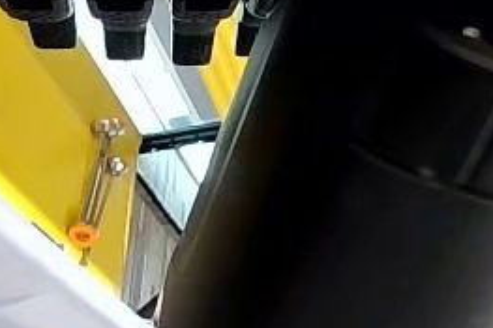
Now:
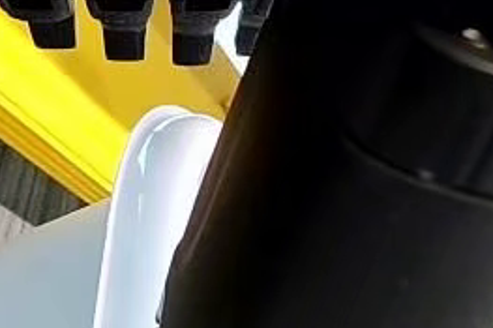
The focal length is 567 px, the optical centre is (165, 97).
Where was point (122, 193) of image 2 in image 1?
out of view
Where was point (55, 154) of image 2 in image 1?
out of view
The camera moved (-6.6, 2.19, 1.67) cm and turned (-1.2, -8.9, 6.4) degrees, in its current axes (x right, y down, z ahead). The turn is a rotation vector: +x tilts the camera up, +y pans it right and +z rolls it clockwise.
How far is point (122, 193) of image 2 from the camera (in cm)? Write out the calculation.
Same point in image 1: out of view, so can't triangulate
Depth by eye ≈ 20.4 cm
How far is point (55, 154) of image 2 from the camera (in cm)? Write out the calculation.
Same point in image 1: out of view, so can't triangulate
Depth by eye ≈ 58.3 cm
